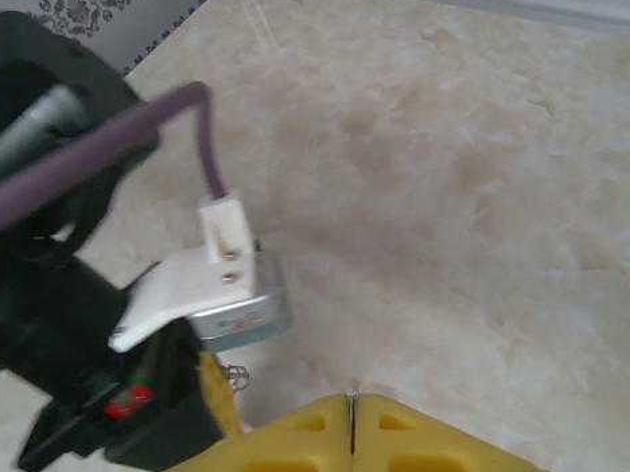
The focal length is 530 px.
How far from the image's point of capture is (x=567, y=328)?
1.198 feet

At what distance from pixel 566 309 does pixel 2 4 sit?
0.69 metres

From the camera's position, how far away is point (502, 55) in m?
0.53

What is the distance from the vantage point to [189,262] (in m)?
0.26

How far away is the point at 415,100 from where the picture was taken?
53.1cm

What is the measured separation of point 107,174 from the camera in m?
0.20

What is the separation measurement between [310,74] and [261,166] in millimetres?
136

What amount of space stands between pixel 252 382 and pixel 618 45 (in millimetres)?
462

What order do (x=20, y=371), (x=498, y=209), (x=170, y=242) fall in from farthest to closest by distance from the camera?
(x=170, y=242)
(x=498, y=209)
(x=20, y=371)

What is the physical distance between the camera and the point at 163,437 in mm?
263

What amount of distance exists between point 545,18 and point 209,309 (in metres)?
0.51

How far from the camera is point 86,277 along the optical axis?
0.810ft

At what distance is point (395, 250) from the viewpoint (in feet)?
1.45

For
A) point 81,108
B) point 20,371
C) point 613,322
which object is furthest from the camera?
point 613,322

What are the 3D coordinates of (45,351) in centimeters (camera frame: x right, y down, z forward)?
(-11.3, 4.9, 23.1)

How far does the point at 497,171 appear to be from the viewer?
455mm

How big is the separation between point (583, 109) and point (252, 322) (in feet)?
1.26

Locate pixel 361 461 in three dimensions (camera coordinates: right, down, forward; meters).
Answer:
(0.006, 0.029, 0.069)

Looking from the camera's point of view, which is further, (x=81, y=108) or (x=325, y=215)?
(x=325, y=215)

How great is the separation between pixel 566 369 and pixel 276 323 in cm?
22.4

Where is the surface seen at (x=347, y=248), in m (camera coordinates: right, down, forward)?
(0.029, 0.010, 0.458)

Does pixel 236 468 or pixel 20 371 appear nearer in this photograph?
pixel 236 468

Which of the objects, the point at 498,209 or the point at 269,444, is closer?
the point at 269,444
